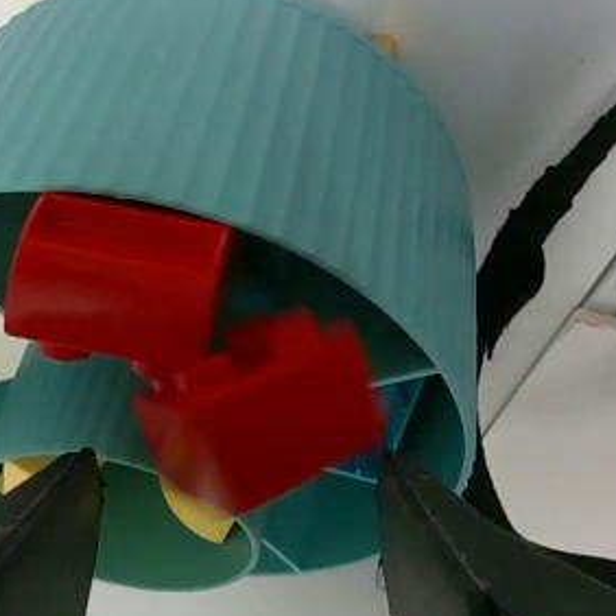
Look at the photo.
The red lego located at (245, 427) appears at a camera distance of 144 mm.
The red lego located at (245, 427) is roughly 29 mm across.
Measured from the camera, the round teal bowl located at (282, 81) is 171 mm away.
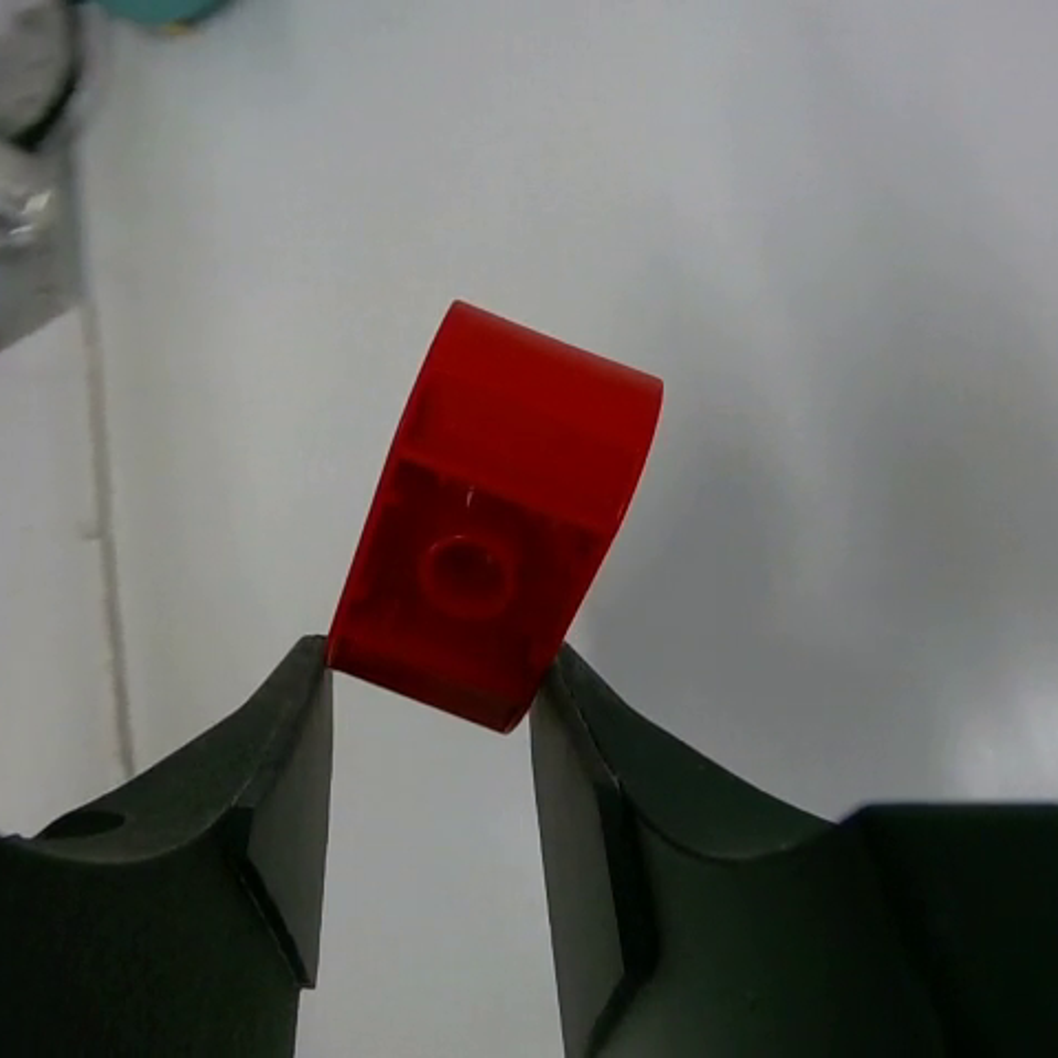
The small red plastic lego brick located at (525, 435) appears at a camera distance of 113 mm.
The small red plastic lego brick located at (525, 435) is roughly 31 mm across.
